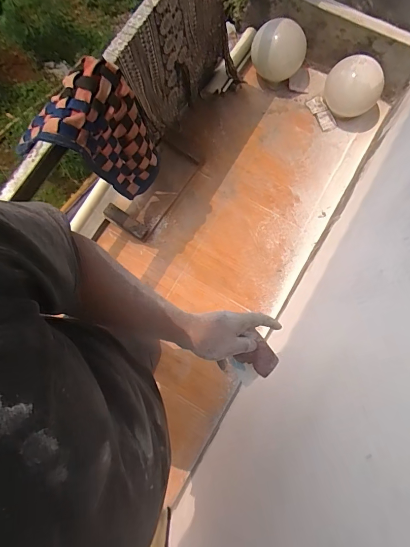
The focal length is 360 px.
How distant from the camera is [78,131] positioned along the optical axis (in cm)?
83.0

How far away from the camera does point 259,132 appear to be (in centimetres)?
150.8

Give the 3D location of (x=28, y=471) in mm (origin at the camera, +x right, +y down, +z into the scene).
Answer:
(-95, 106, 194)

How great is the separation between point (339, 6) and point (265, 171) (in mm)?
659

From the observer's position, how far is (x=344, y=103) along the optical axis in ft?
4.821

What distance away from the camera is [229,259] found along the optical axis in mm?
1411

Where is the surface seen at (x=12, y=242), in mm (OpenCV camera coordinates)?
(-136, -22, 254)

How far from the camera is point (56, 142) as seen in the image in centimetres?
81.2

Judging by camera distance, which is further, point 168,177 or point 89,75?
point 168,177

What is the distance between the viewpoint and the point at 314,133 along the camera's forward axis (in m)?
1.503

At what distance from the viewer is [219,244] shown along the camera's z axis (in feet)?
4.661

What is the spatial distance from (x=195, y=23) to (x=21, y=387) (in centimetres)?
120.6

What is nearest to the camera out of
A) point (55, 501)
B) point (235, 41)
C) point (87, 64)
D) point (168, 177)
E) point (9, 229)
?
point (55, 501)

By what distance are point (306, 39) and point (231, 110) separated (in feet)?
1.281

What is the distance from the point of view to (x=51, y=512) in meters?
0.205

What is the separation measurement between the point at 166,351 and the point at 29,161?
77.8 cm

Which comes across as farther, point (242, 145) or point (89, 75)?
point (242, 145)

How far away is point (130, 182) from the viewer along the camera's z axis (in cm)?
109.2

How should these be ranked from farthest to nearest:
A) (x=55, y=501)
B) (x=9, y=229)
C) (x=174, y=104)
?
(x=174, y=104) → (x=9, y=229) → (x=55, y=501)

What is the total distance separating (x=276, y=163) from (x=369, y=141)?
16.21 inches

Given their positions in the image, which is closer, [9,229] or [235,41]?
[9,229]

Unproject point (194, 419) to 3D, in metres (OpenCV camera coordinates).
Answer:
(-0.037, 0.516, 1.274)

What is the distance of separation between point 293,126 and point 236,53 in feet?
1.292
